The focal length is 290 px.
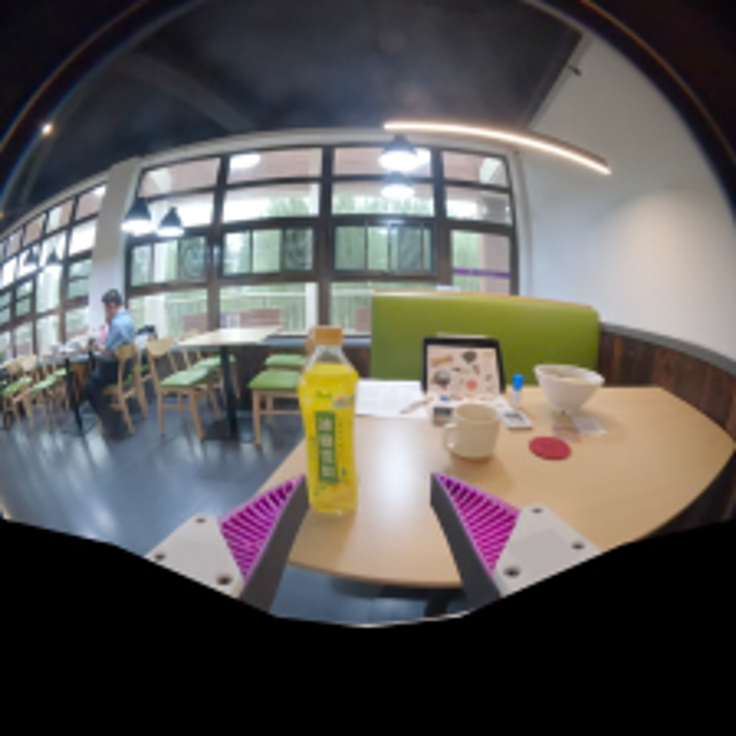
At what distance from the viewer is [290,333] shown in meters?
3.095

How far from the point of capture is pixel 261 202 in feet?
8.935

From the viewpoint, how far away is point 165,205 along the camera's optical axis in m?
2.449

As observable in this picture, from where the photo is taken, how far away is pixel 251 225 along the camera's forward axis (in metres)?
2.766

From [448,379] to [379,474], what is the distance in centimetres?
46.9

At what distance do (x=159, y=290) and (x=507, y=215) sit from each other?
4.330m

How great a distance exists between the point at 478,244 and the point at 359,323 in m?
1.666

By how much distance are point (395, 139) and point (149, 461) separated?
2.927 metres

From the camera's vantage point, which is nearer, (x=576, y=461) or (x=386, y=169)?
(x=576, y=461)

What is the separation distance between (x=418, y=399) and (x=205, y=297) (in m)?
3.084

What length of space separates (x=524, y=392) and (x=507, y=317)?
2.123 ft

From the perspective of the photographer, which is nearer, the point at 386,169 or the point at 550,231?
the point at 550,231

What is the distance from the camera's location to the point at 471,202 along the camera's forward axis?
9.249 ft

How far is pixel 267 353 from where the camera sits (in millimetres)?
2852

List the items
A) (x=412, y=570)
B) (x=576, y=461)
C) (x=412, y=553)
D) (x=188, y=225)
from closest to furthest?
(x=412, y=570)
(x=412, y=553)
(x=576, y=461)
(x=188, y=225)

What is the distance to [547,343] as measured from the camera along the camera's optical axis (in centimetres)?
128.9

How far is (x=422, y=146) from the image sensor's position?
2660 millimetres

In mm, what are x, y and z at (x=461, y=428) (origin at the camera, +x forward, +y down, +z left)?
(431, 99, -145)

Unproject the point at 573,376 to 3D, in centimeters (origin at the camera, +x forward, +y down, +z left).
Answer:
(65.7, 2.8, -57.2)

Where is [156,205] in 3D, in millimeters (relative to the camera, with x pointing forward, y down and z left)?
(2415, -2079, 2761)

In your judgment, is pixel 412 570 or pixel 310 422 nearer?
pixel 412 570

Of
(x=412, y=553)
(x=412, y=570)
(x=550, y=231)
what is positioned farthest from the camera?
(x=550, y=231)

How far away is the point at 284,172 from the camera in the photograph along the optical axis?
2654 mm
